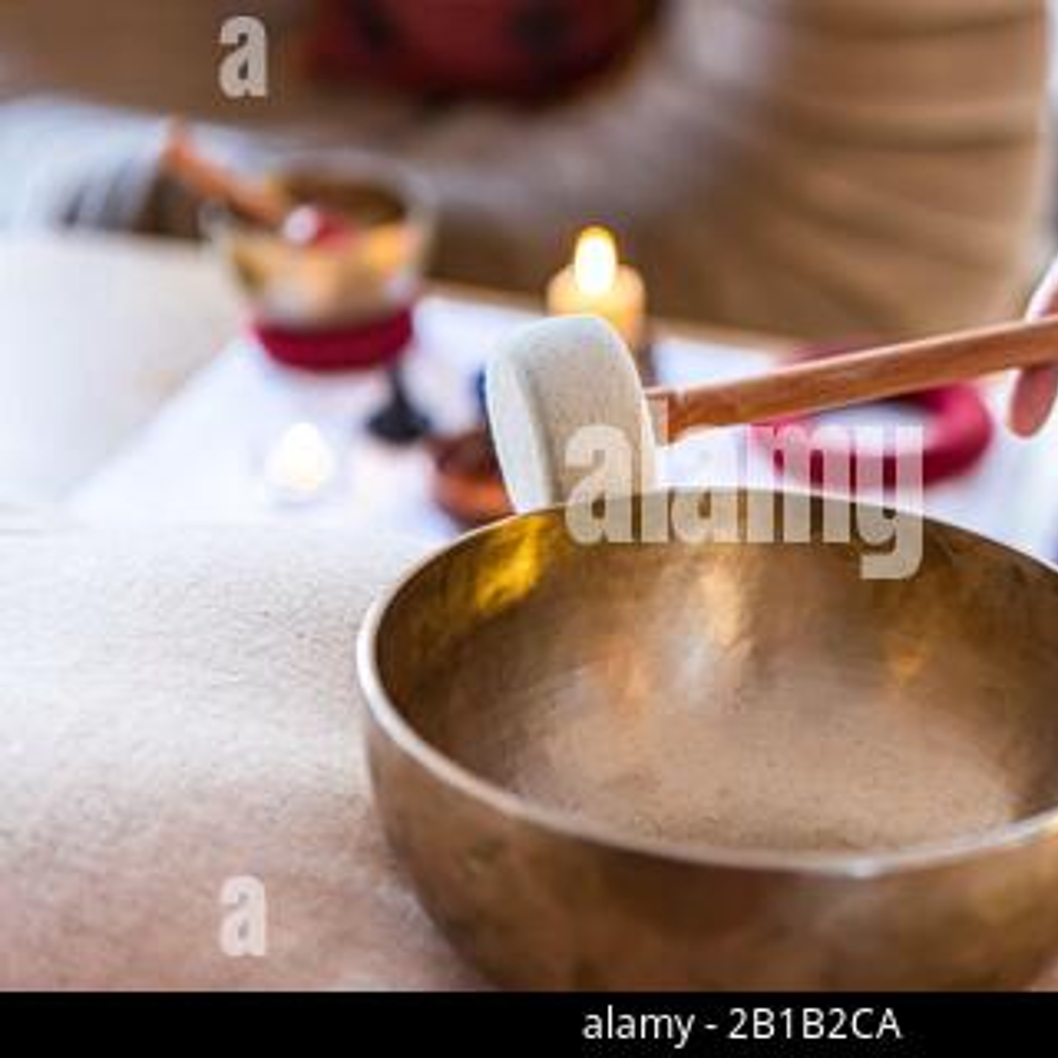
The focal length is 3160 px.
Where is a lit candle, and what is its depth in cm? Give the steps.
Location: (600, 289)
Edge pixels: (573, 249), (643, 348)
Size in the image = sqrt((643 - 573)**2 + (348 - 249)**2) = 121 px
True size ~ 6.2 cm
Distance = focal length * true size / size in the image = 3160 * 6.2 / 121 = 161.9 cm
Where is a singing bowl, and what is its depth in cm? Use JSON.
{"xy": [752, 752], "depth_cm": 96.3}
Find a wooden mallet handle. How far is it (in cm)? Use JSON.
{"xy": [973, 352], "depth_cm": 106.5}
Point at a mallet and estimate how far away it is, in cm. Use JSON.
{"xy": [619, 405], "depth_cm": 96.1}
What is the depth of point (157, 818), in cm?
89.1
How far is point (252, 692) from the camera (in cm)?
95.0
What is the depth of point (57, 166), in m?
2.25
